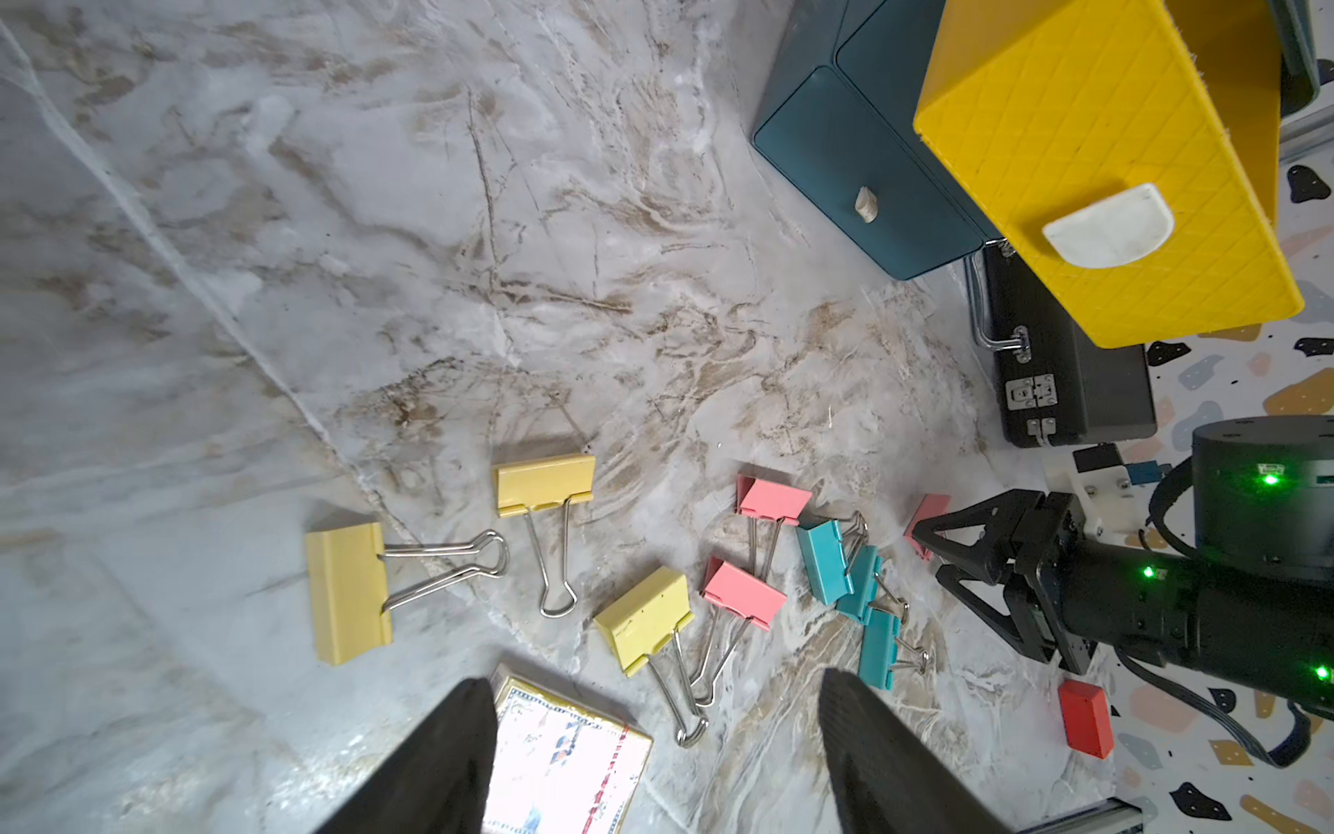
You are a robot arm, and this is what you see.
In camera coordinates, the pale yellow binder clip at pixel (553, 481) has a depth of 24 cm.
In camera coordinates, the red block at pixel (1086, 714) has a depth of 47 cm.
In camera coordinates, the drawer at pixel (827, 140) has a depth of 33 cm.
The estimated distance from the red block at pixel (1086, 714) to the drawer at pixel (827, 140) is 57 cm.
